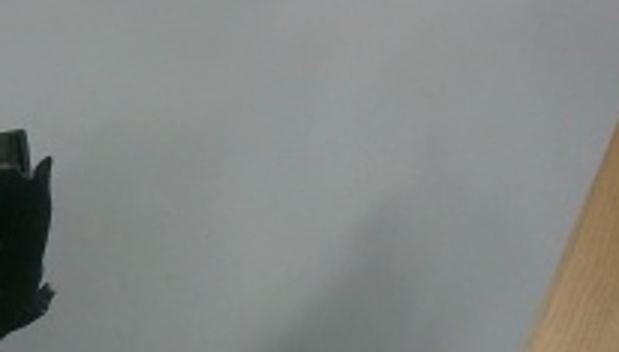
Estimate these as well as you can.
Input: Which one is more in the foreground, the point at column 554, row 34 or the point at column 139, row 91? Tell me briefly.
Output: The point at column 139, row 91 is closest.
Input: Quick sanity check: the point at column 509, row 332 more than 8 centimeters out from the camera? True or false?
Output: True.
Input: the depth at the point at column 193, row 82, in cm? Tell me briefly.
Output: It's 20 centimeters away.
